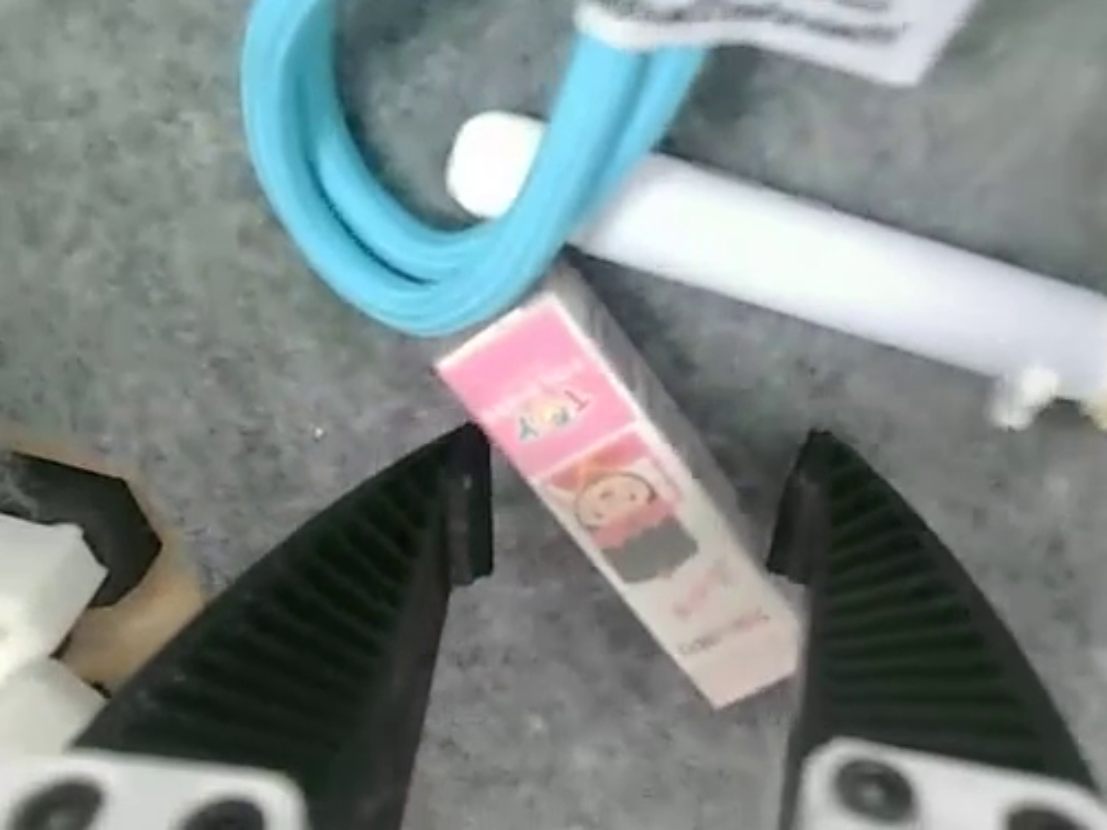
[INFO] width of the small pink eraser in scene: 1.8 cm
